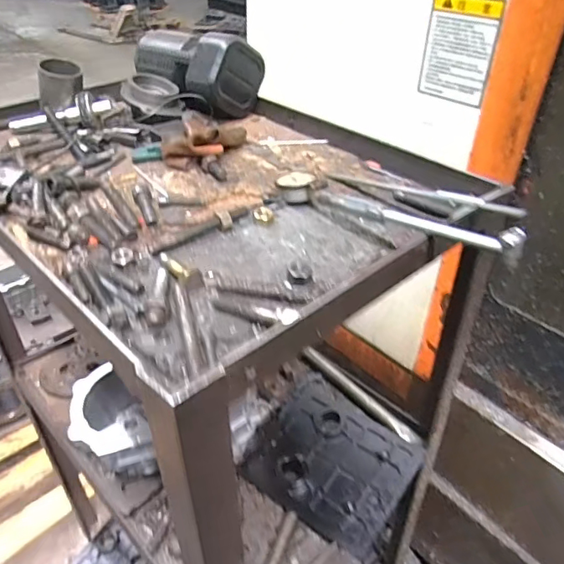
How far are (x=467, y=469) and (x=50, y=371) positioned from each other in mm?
861

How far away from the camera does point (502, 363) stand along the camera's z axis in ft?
3.10

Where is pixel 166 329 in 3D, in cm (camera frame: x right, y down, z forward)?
(-10.8, 4.4, 47.6)

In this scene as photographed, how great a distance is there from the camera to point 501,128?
0.72 metres

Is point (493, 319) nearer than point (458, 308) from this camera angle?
No

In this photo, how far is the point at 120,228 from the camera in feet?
1.93

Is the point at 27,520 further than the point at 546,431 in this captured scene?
Yes

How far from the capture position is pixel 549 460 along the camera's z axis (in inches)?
34.91

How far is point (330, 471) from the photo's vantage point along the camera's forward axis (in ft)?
2.73

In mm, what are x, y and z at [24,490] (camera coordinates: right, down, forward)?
(-702, 570, 1386)

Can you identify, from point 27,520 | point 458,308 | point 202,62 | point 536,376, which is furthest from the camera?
point 27,520

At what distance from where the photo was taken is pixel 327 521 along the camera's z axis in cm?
77.7

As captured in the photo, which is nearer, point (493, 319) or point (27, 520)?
point (493, 319)

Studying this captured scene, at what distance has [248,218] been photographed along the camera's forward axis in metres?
0.63

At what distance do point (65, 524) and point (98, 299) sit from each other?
114.7 centimetres

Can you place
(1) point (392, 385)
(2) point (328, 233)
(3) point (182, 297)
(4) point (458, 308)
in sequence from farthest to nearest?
(1) point (392, 385)
(4) point (458, 308)
(2) point (328, 233)
(3) point (182, 297)

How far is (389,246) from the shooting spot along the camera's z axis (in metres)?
0.59

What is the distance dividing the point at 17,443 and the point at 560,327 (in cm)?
144.8

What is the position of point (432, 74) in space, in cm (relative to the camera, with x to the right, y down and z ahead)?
(22.9, -31.6, 77.4)

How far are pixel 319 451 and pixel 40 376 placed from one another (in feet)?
1.87

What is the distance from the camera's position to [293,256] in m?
0.57

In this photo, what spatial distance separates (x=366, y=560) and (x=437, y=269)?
84.5 cm

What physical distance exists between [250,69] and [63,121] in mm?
309
